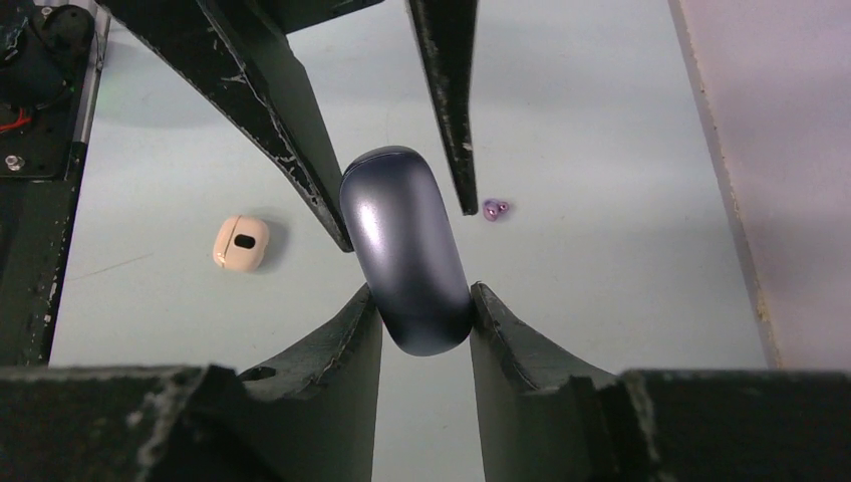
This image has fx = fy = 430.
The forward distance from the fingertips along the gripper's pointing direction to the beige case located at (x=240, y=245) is 17 cm.
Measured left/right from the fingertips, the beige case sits 18 cm left.
